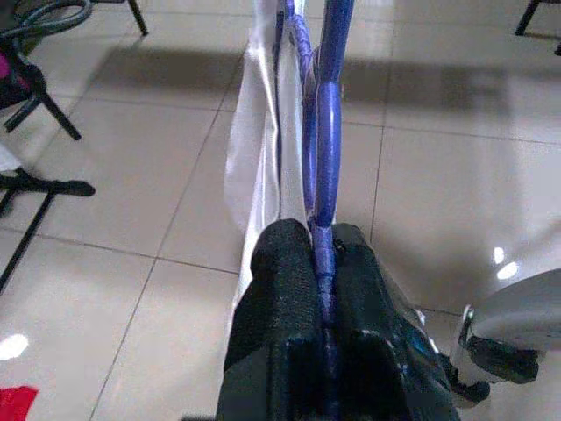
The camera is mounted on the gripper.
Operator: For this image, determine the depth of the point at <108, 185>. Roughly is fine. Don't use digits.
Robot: One hundred four centimetres
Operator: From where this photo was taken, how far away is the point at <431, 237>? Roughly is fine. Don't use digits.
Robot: Ninety centimetres
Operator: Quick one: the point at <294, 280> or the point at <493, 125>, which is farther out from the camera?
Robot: The point at <493, 125>
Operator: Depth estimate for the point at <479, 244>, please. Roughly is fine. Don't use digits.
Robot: Eighty-eight centimetres
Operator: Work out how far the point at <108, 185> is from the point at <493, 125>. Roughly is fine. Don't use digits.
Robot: One hundred fifteen centimetres
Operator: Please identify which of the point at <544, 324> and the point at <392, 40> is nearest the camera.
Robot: The point at <544, 324>
